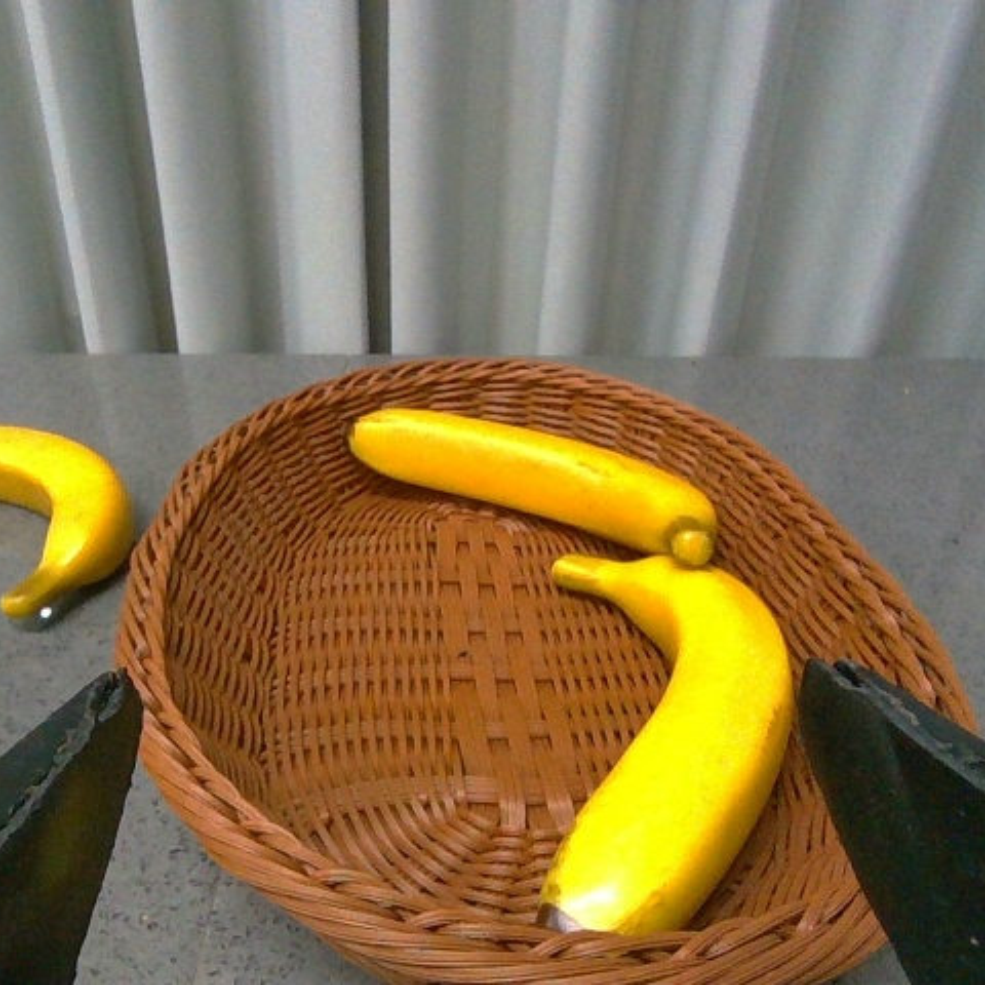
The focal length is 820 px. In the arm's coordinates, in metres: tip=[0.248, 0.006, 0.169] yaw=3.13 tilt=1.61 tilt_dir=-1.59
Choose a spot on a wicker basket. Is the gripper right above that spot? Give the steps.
Wicker basket: at (388, 717)
Spot straight below the gripper: below the image
Offset right in the image ≈ -0.008 m
Offset up in the image ≈ 0.146 m
Image right, in the arm's axes = (cos(yaw), sin(yaw)) = (cos(3.13), sin(3.13)) = (-1.000, 0.012)
Image up, in the arm's axes = (-sin(yaw), cos(yaw)) = (-0.012, -1.000)
Move = offset right × image right + offset up × image up = -0.008 × (-1.000, 0.012) + 0.146 × (-0.012, -1.000) = (0.006, -0.146) m
Target = tip + move = (0.248, 0.006) + (0.006, -0.146) = (0.254, -0.140) m
Distance to move = √(0.006² + (-0.146)²) = 0.146 m
Lined up (within 0.02 m)? 0.146 ≥ 0.02, so no
